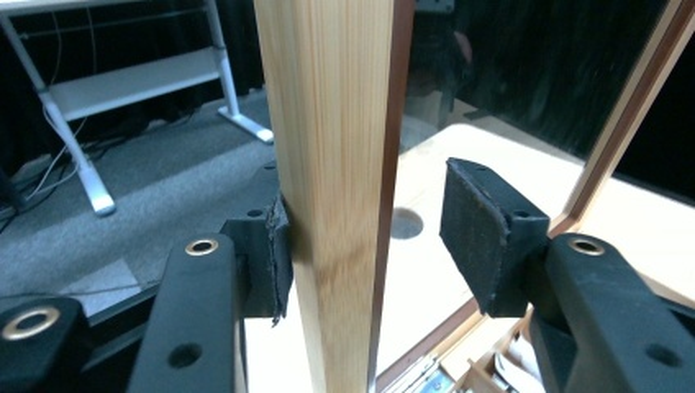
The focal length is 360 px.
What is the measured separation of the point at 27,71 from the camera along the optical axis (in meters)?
1.324

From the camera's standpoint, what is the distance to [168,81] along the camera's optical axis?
1700 mm

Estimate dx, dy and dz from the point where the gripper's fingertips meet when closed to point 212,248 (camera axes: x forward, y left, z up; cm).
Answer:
(-3.9, 3.7, -0.9)

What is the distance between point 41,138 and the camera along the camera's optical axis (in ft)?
5.148

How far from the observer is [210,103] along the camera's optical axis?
2.147 metres

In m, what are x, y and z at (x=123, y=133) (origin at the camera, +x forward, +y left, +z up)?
(1.818, 1.151, 0.327)

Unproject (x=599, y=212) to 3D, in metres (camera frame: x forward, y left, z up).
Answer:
(0.389, -0.277, -0.017)

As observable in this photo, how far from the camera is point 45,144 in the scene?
5.224ft

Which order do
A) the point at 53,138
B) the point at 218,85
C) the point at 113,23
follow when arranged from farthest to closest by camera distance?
the point at 218,85
the point at 53,138
the point at 113,23

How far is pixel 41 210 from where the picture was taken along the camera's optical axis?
139.9cm

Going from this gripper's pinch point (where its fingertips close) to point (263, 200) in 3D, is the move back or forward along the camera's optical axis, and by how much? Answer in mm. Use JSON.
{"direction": "back", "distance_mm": 27}

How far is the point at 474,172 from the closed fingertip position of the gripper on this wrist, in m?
0.030

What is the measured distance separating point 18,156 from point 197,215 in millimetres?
911

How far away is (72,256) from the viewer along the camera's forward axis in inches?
47.93

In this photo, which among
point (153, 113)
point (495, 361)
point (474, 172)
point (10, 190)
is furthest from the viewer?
point (153, 113)

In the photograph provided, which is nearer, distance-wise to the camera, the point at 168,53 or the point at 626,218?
the point at 626,218

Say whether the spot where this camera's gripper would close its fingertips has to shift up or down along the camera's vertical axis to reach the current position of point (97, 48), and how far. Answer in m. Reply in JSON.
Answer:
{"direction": "up", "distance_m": 0.633}

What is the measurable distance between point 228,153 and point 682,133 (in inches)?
65.08

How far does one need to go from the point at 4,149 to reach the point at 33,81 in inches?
15.60

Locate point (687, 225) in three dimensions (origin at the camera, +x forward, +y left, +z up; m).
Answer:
(0.375, -0.361, -0.030)

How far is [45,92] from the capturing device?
4.485ft

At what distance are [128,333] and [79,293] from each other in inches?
52.61

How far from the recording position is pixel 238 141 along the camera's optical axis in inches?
71.32

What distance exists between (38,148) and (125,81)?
497 millimetres

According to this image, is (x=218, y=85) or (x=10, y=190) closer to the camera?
(x=10, y=190)

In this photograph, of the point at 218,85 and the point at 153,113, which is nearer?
the point at 153,113

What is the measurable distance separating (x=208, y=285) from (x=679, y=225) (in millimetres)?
490
